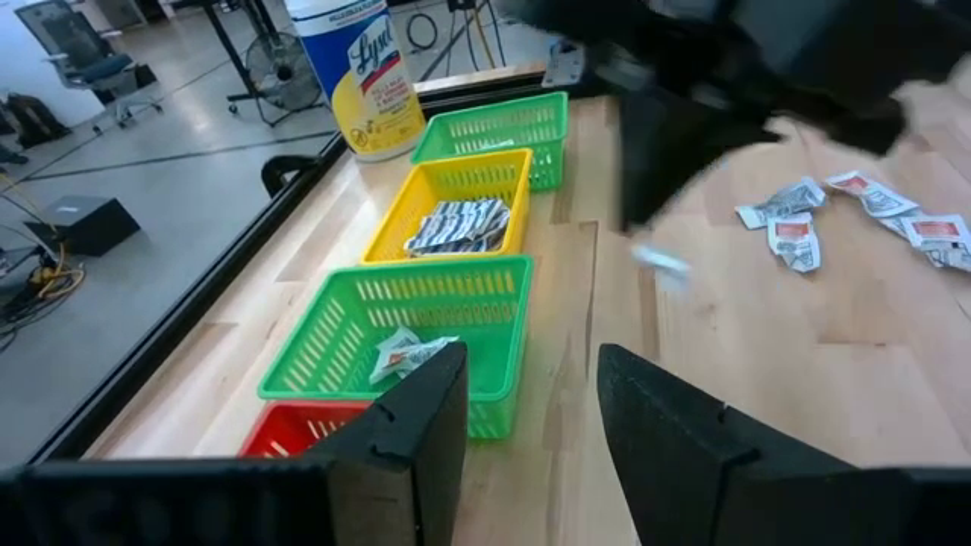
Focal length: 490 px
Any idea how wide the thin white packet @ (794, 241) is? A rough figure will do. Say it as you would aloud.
Three centimetres
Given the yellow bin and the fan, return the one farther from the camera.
The fan
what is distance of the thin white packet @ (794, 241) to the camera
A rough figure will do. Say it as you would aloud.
Thirty-five centimetres
